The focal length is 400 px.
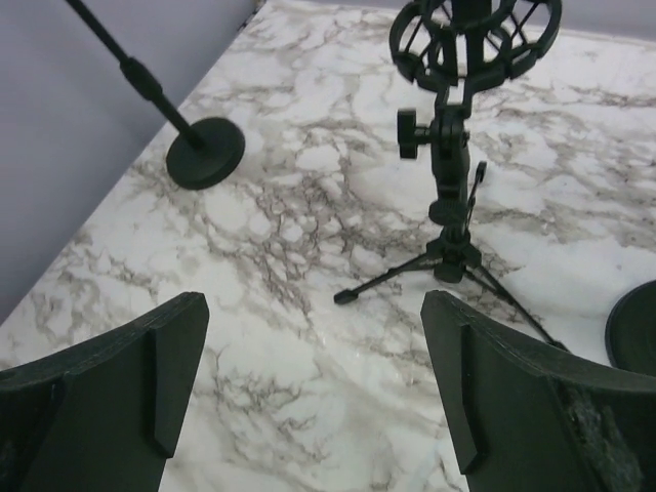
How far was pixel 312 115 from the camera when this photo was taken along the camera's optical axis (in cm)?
50.5

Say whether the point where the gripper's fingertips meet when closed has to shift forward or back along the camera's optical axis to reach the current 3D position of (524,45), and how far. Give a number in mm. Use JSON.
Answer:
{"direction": "forward", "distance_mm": 65}

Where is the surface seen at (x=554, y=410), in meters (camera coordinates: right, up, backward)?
(0.036, -0.026, -0.064)

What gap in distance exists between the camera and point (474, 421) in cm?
10.1

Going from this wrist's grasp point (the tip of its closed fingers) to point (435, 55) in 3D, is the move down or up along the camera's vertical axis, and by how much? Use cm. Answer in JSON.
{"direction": "up", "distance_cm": 13.1}

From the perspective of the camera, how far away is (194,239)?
47.3 centimetres

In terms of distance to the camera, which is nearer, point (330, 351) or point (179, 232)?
point (330, 351)

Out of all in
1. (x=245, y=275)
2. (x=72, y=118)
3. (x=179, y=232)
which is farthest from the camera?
(x=72, y=118)

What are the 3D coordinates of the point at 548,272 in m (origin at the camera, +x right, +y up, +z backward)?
(0.187, -0.021, -0.343)

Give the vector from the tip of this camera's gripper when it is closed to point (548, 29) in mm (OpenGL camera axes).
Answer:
(124, 138, -66)

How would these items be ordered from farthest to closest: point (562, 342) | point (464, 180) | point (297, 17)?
point (297, 17)
point (562, 342)
point (464, 180)

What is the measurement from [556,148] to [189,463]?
45.7 cm

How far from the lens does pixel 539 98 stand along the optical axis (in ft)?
1.380

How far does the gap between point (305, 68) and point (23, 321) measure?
490mm

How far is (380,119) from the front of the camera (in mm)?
470

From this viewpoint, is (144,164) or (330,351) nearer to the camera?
(330,351)

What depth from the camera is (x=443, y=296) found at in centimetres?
13.0

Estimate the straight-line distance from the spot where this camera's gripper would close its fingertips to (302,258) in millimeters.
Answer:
271

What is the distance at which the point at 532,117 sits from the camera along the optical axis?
41.3 cm

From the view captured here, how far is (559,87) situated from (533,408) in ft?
1.476

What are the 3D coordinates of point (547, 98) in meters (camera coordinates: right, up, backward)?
(0.228, 0.157, -0.418)

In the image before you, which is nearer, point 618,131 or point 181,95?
point 618,131

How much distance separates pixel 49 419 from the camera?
0.217 ft

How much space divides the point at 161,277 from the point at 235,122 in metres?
0.227

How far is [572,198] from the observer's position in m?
0.365

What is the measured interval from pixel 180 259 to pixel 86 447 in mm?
411

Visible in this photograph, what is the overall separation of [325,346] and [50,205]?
1.427 feet
